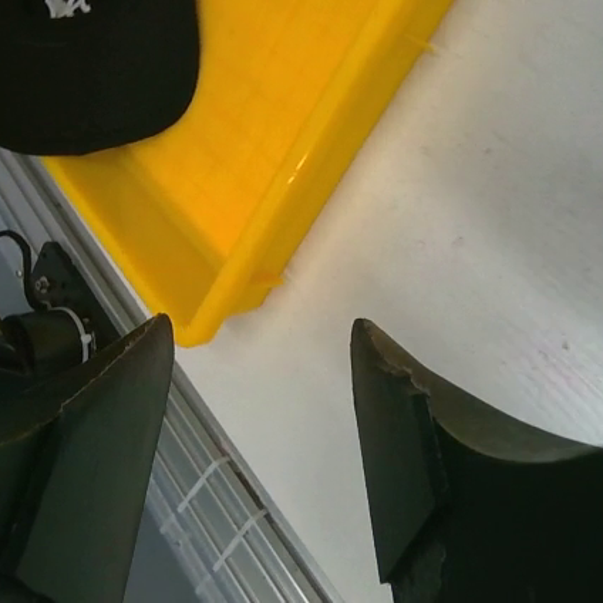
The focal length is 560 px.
Query: Right or left? Which way must the black hat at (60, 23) be moved for it to appear horizontally centred in the photo?
Result: Right.
Query: If only the gripper can move, must it move right to line up with the yellow tray at (322, 12)? (Y/N)
Result: Y.
Query: Does the gripper overshoot the black hat with its fingertips when it advances 6 inches in its pointing direction? (Y/N)
Result: N.
